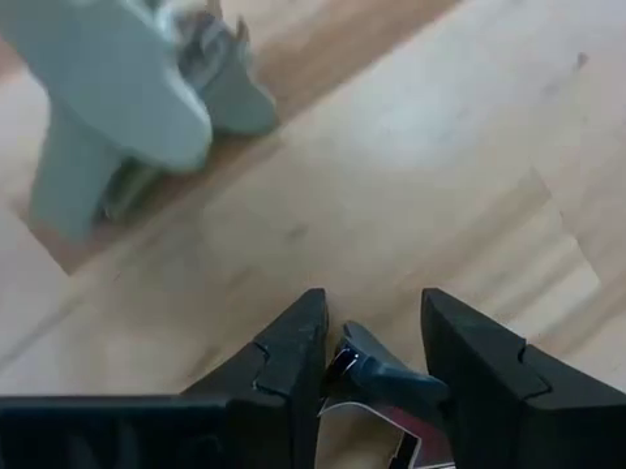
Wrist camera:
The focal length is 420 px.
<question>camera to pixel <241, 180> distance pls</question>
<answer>3.8 inches</answer>
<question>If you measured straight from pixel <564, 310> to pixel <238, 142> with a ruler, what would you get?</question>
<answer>3.7 inches</answer>
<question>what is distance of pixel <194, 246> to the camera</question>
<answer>3.8 inches</answer>
